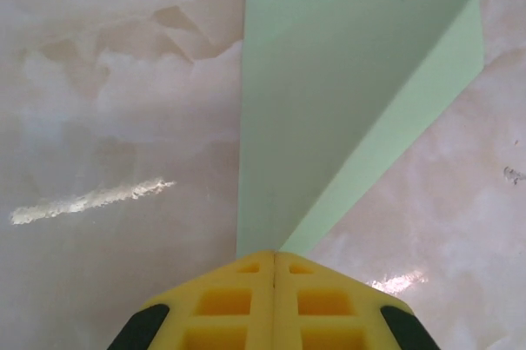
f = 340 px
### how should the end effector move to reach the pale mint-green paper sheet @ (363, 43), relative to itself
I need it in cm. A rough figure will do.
Right 3 cm; up 5 cm; forward 6 cm

